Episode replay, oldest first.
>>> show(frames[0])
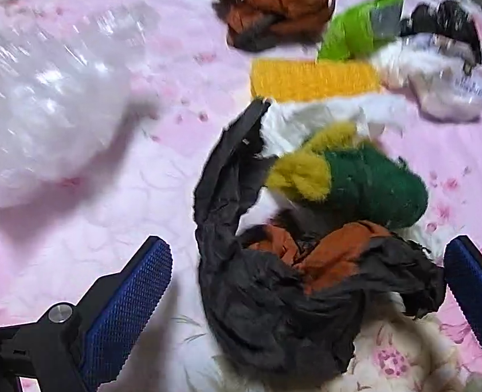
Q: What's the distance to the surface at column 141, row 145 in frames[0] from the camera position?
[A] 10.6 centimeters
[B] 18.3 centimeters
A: B
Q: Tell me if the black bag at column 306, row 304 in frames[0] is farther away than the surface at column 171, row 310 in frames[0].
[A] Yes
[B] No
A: B
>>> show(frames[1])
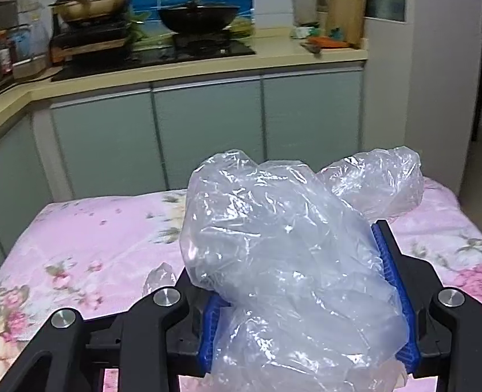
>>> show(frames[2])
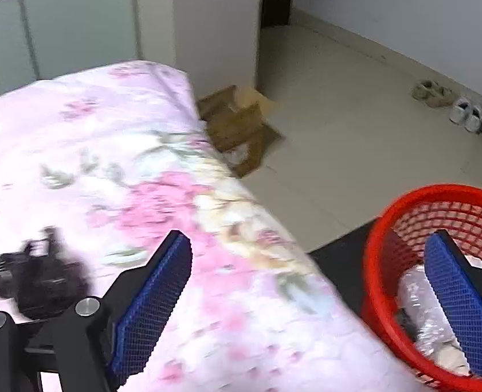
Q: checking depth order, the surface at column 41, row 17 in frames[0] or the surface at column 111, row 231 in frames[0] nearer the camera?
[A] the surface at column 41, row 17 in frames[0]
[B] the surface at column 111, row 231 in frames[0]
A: B
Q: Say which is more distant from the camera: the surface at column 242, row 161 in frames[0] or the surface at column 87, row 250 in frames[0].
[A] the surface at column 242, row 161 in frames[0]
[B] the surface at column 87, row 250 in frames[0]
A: B
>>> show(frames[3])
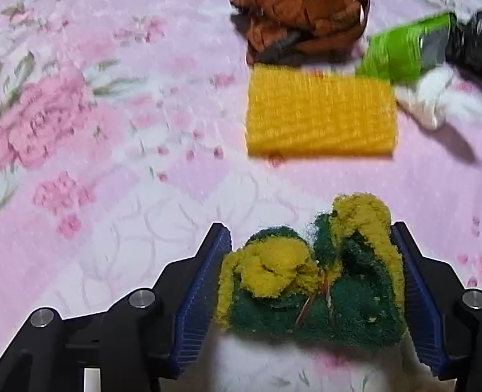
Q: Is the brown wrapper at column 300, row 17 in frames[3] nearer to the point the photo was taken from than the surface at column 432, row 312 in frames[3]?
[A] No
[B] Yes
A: A
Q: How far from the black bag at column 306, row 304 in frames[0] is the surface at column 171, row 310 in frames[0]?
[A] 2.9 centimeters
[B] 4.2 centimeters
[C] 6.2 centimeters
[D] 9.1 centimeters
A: C
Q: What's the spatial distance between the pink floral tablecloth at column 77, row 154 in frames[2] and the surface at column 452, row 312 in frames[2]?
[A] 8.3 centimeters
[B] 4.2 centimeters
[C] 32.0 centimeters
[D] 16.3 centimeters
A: C
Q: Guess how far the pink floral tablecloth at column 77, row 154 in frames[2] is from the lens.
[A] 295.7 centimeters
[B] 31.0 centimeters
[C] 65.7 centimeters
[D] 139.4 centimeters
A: B
